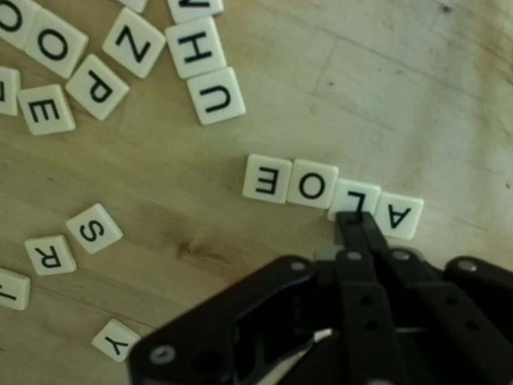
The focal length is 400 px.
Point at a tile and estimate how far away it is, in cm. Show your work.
Position in the image: (192, 38)
Opposite edges: (171, 54), (220, 40)
Size in pixels = sqrt((220 - 171)^2 + (54 - 40)^2) = 51 px
True size ≈ 1.9 cm
Distance = focal length * true size / size in pixels = 400 * 1.9 / 51 = 14.9 cm
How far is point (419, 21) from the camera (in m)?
0.146
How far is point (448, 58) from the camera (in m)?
0.150
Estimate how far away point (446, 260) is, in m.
0.179
